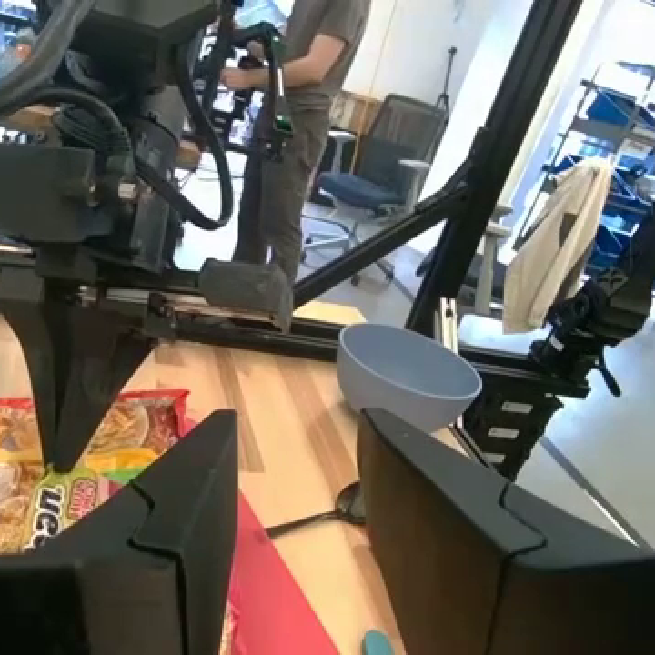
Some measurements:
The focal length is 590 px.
up or down in the picture so the gripper points at the metal spoon near <348, 512>
1) up 2) down
2) down
How far should you strafe to line up with the metal spoon near <348, 512>?
1) left by 0.064m 2) right by 0.064m
2) right by 0.064m
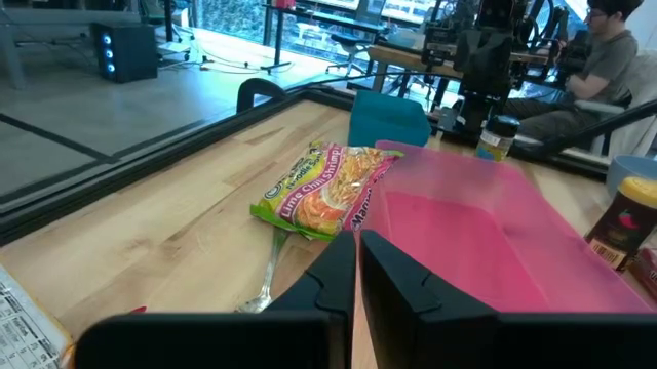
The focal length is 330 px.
How far should you strafe to line up with the pink tray near <459, 210>?
1) right by 0.160m 2) left by 0.160m
1) right by 0.160m
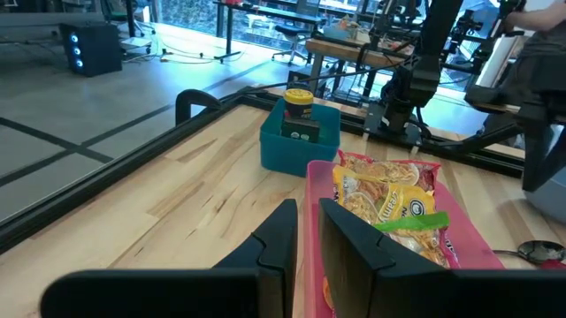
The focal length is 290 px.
How far should you strafe to line up with the teal bin near <287, 154>? I need it in meters.
Left by 0.007m
